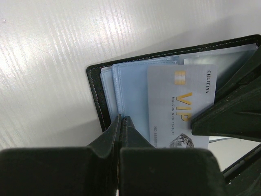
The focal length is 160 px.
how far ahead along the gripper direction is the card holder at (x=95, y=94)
Approximately 1.5 cm.

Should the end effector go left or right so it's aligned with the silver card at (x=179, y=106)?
My answer: right.

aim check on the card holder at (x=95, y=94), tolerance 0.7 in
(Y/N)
N.

